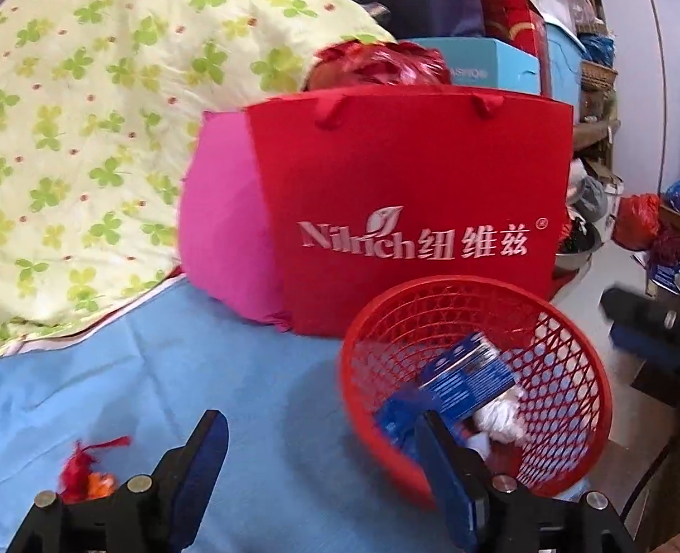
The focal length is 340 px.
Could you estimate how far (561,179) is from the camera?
0.954 feet

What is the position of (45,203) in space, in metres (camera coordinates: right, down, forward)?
(-0.789, -0.240, 0.663)

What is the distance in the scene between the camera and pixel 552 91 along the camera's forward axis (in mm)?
655

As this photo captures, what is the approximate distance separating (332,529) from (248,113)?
16.53 inches

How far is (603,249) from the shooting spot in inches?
55.24

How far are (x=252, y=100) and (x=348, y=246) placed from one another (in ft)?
1.47

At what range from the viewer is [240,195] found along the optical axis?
0.48 metres

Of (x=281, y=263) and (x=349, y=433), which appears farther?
(x=281, y=263)

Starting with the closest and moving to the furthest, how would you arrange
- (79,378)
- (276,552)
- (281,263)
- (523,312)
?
(276,552)
(523,312)
(281,263)
(79,378)

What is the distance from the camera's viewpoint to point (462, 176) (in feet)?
0.95

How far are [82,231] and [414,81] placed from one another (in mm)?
862

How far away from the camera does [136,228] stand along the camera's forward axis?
0.79 meters

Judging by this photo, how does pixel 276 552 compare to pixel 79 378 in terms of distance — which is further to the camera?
pixel 79 378

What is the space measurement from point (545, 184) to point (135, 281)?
0.85 metres

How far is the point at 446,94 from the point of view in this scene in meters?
0.25

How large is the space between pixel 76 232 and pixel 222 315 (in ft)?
1.85

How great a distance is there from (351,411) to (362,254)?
0.19 meters

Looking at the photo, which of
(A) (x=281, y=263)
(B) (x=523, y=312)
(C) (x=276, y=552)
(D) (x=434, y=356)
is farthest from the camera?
(A) (x=281, y=263)

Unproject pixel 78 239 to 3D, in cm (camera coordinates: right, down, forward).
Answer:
(-69.3, -12.9, 72.3)

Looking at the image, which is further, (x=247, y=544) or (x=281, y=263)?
(x=281, y=263)

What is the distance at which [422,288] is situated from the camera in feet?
1.10

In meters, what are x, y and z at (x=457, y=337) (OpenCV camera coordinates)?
(0.132, 0.065, 0.364)

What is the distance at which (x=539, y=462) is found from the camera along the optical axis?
0.823 feet
